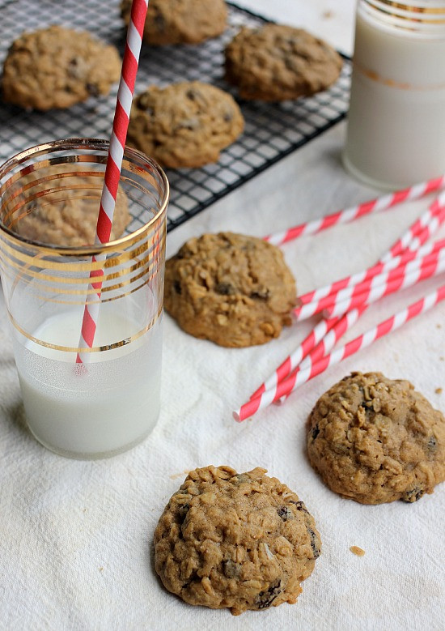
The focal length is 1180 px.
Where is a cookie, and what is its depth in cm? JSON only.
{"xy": [235, 541], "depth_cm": 47.7}
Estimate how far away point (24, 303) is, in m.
0.495
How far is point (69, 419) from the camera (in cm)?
51.2
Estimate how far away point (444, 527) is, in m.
0.514
